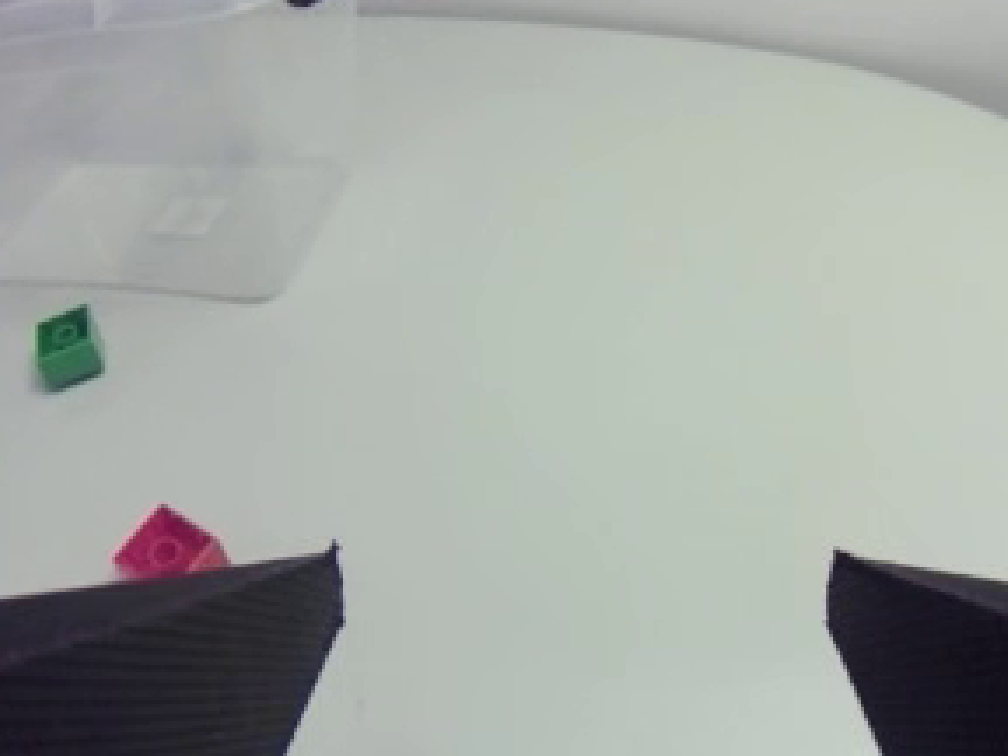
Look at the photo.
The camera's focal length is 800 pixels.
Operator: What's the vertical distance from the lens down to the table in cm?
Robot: The camera is 25.9 cm above the table.
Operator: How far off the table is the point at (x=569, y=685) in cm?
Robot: Relative to the table, the height of the point at (x=569, y=685) is 0.0 cm.
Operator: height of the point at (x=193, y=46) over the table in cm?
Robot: Measured up from the table, the point at (x=193, y=46) is at 14.6 cm.
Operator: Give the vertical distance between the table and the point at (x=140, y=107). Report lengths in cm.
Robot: Measured up from the table, the point at (x=140, y=107) is at 11.4 cm.
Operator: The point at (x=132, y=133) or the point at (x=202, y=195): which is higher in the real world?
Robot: The one that's higher is the point at (x=132, y=133).
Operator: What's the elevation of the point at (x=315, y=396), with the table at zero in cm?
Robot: Relative to the table, the height of the point at (x=315, y=396) is 0.0 cm.
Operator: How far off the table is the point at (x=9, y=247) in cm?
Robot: Relative to the table, the height of the point at (x=9, y=247) is 1.8 cm.
